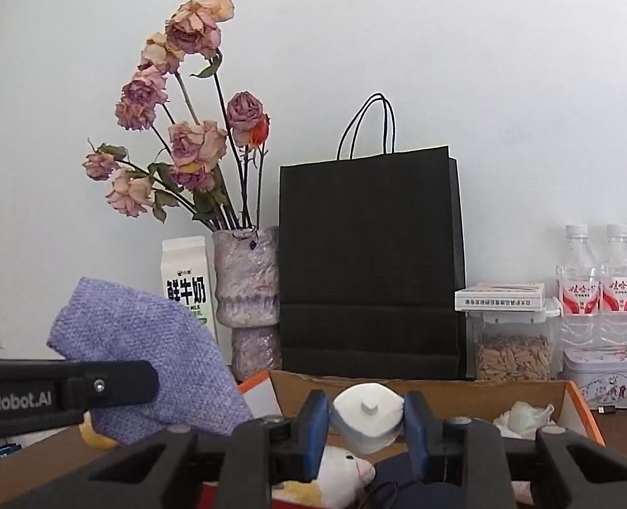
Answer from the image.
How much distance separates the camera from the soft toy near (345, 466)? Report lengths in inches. 11.8 in
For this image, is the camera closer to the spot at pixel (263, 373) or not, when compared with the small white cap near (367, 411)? no
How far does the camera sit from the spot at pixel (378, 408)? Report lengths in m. 0.126 m
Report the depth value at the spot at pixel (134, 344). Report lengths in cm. 17.3 cm
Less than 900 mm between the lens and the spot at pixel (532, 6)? yes
